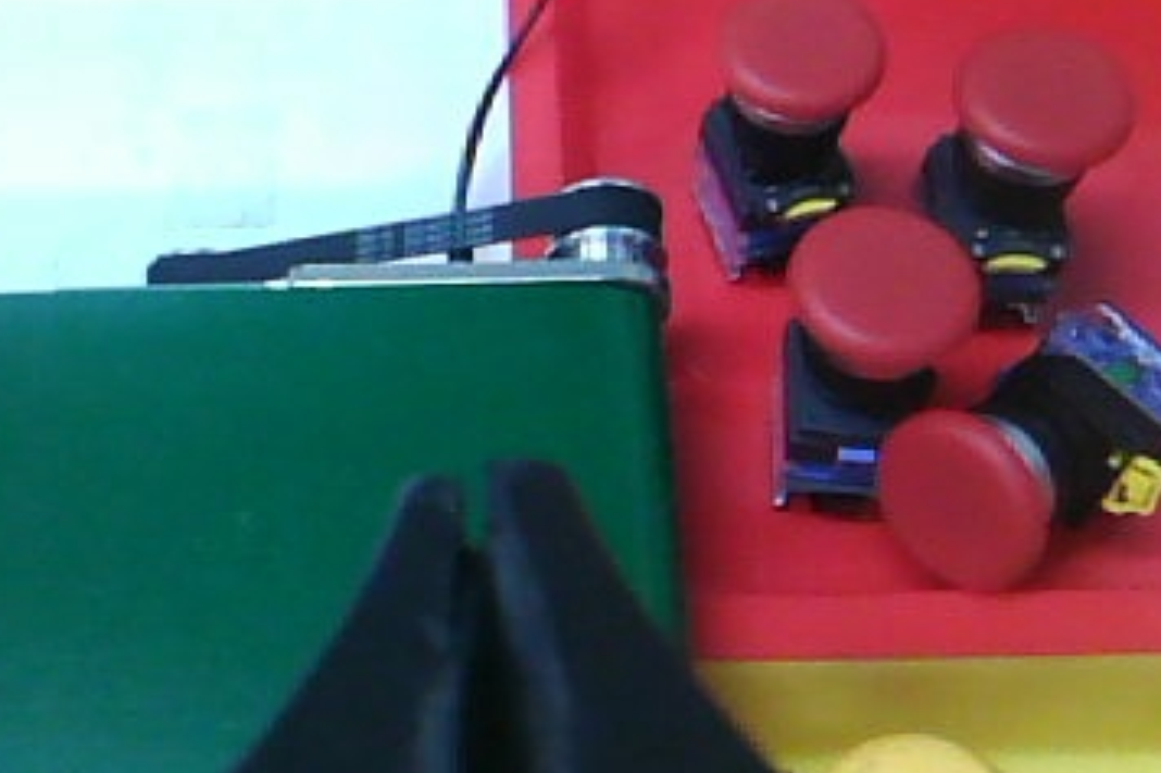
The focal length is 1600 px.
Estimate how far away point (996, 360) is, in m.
0.398
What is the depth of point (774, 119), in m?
0.363
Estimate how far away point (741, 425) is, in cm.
39.1
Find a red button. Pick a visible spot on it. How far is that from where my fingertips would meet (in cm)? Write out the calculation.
Where the fingertips would meet: pixel (507, 602), depth ≈ 11.7 cm
Red button: pixel (885, 288), depth ≈ 32.4 cm
Forward = object depth - fingertip depth = 32.4 - 11.7 = 20.7 cm
Right of the fingertips ≈ 8.2 cm
Down from the fingertips ≈ -0.6 cm
Distance = √(forward² + right² + down²) = √(20.7² + 8.2² + (-0.6)²) = 22.3 cm
